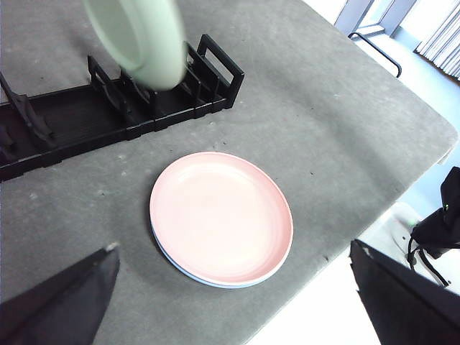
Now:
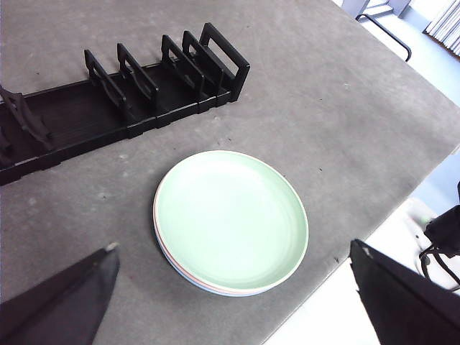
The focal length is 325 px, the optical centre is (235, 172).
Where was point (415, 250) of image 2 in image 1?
[402, 251]
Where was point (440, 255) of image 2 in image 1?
[426, 256]
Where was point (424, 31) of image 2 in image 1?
[415, 51]
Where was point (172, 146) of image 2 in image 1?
[169, 148]
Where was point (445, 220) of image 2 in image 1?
[431, 221]
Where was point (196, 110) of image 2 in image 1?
[192, 115]
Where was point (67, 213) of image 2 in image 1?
[67, 208]
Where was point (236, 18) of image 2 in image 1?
[232, 32]
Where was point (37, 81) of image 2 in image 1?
[41, 85]
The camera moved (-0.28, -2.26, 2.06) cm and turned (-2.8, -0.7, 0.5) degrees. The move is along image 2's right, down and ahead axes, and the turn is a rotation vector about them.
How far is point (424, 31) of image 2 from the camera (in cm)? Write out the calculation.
Match in image 1: (415, 51)
Lens distortion: small
Without the rotation = (415, 51) rotated by (2.8, 0.7, -0.5) degrees = (423, 30)
Disparity in x = 423 - 424 = -1 px, too small to triangulate
Depth ~ 317.5 cm
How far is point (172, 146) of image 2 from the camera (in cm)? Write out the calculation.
Match in image 1: (169, 148)
Lens distortion: small
Without the rotation = (169, 148) rotated by (2.8, 0.7, -0.5) degrees = (173, 133)
Disparity in y = 133 - 146 = -13 px
Pixels from centre = 133 - 172 = -39 px
Depth = (focal length * move down - pixels from centre * move ahead) / disparity = (325 * (-2.26) - (-39) * 2.06) / (-13) = (-734.5 - (-80.34)) / (-13) = -654.16 / (-13) = 50.3 cm
